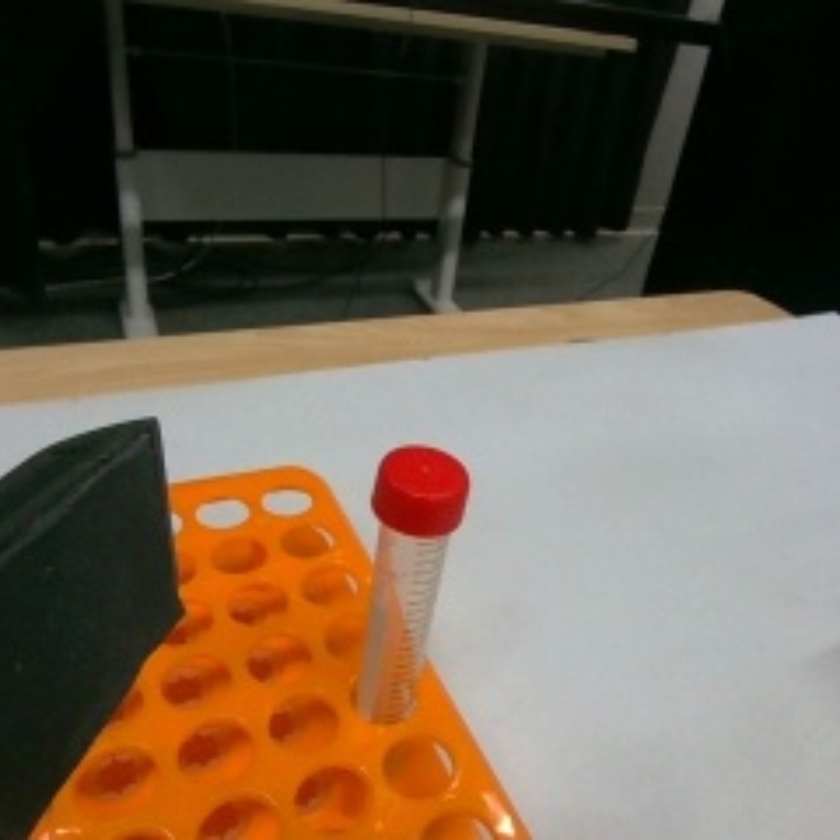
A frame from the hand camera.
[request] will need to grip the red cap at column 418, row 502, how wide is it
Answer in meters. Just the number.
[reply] 0.019
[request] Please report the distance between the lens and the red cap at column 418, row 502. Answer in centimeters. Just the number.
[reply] 16.4
